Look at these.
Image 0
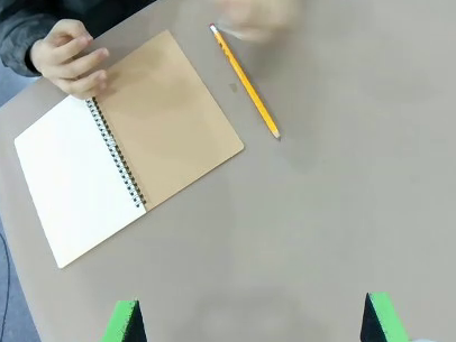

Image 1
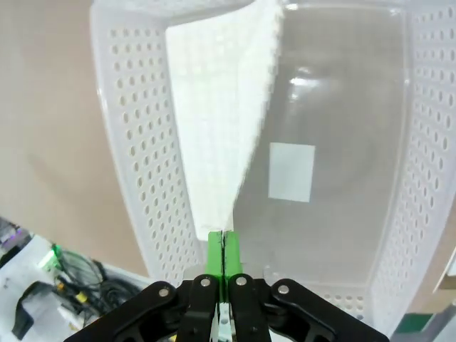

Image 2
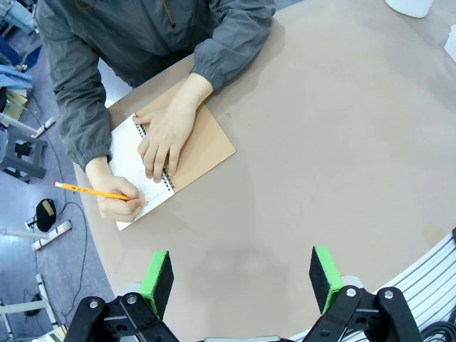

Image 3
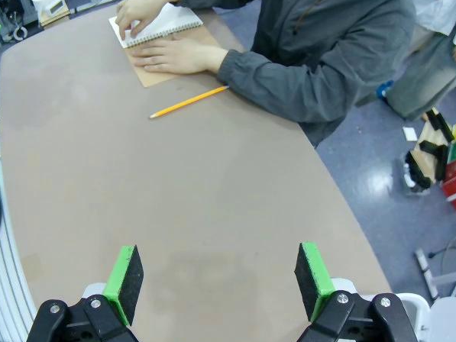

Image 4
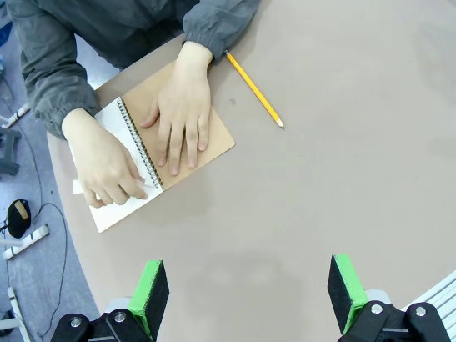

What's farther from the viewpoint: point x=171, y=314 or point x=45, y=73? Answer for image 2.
point x=45, y=73

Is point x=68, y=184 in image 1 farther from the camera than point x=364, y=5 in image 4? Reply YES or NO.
NO

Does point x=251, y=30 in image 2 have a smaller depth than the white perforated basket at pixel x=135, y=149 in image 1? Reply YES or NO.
NO

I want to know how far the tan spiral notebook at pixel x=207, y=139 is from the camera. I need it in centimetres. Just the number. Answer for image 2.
47.8

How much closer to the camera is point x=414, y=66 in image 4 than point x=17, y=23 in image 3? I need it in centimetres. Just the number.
105.6

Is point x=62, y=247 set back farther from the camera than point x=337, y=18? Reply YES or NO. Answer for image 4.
YES

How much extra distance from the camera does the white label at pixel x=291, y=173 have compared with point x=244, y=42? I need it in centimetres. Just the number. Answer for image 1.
3.3

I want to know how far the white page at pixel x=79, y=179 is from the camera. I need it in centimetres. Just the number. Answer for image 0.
49.9

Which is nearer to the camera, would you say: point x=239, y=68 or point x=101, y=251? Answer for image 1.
point x=239, y=68

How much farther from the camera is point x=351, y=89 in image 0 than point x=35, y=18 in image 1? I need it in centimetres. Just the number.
22.6

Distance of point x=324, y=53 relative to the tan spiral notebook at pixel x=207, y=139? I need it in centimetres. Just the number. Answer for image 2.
29.8

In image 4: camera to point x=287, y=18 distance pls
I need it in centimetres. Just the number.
48.9

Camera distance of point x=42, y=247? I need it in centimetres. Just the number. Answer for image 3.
38.5

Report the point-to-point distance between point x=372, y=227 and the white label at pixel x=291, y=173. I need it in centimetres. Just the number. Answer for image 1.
9.0

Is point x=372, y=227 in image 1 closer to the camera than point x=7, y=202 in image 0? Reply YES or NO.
YES

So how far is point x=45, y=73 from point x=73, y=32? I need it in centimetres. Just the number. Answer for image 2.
237.7

